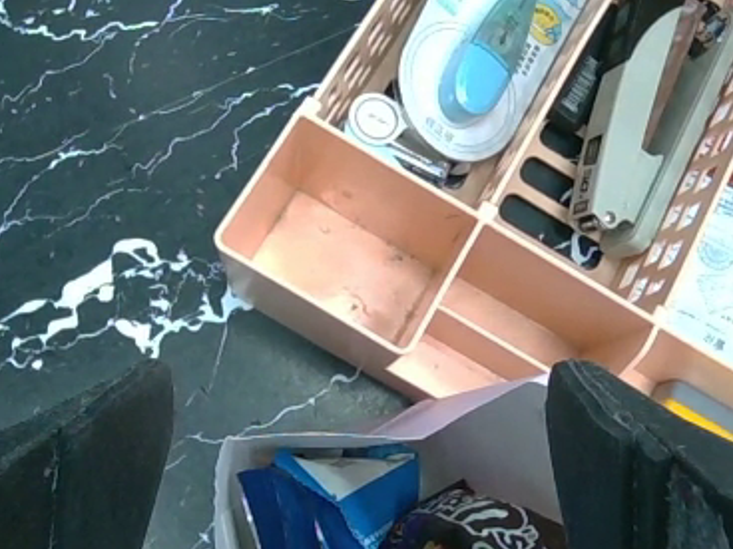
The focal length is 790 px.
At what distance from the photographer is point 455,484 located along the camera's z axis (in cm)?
28.8

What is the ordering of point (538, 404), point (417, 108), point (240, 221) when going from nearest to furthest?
point (538, 404) → point (240, 221) → point (417, 108)

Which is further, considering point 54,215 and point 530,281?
point 54,215

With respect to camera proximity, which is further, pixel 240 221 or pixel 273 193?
pixel 273 193

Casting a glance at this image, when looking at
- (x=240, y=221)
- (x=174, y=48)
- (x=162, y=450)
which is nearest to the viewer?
(x=162, y=450)

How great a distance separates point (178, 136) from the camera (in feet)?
1.273

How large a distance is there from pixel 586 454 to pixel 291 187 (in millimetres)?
263

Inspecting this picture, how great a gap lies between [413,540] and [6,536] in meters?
0.192

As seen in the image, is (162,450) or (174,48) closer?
(162,450)

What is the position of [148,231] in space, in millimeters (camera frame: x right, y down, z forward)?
(-103, -20, 376)

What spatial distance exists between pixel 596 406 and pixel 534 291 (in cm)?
22.4

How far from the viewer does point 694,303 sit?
1.241ft

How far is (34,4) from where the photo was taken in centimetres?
39.6

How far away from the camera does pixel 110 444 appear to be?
115mm

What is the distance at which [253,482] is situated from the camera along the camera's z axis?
0.183 metres

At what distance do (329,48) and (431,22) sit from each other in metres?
0.062

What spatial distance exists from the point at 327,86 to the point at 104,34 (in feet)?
0.501

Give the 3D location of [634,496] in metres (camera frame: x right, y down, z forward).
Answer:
(0.035, 0.029, 0.099)

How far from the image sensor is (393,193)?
325 mm

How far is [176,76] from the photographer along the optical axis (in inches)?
15.55

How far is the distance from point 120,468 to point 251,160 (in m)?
0.284

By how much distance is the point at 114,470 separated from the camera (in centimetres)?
11.6

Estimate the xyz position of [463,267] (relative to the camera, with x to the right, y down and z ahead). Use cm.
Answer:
(4.5, -0.3, 35.9)
